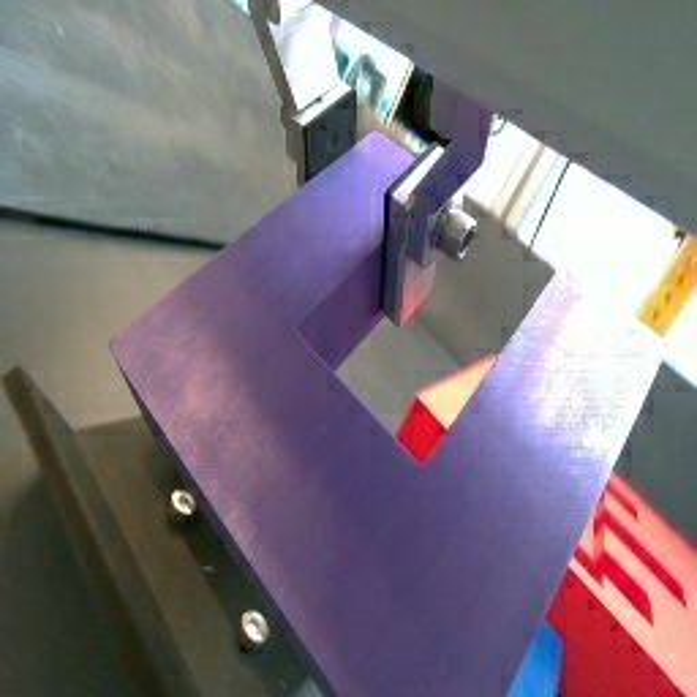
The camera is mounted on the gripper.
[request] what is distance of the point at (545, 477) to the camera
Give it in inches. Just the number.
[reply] 3.4
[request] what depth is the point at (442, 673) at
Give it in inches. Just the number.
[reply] 2.8
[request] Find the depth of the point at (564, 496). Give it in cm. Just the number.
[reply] 8.5
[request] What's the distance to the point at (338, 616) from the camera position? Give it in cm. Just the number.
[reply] 7.4
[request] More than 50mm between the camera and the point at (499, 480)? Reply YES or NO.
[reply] YES.
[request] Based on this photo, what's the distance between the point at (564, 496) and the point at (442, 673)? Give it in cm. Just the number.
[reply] 3.7
